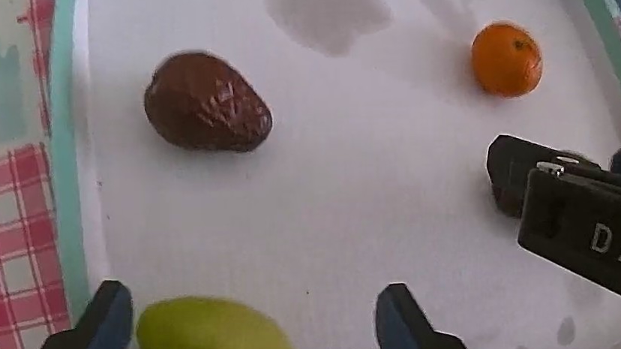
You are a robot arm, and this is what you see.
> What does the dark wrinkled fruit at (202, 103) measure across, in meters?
Close to 0.044 m.
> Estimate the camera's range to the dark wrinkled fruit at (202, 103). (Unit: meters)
The depth is 0.153 m.
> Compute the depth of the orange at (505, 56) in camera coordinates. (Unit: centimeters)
Depth: 18.2 cm.
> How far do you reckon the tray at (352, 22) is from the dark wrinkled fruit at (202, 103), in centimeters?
Around 9.4 cm, point to point.
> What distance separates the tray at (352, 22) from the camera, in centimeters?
It's 20.5 cm away.
